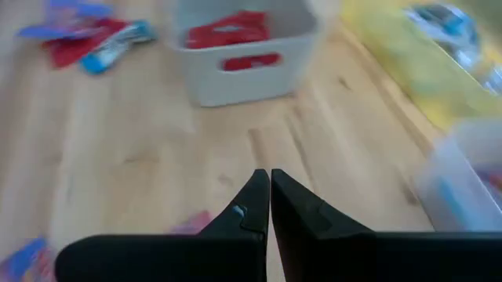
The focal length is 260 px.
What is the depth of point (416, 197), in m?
0.228
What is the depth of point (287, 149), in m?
0.252
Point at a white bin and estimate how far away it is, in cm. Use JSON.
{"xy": [218, 87], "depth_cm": 24.8}
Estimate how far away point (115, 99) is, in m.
0.279
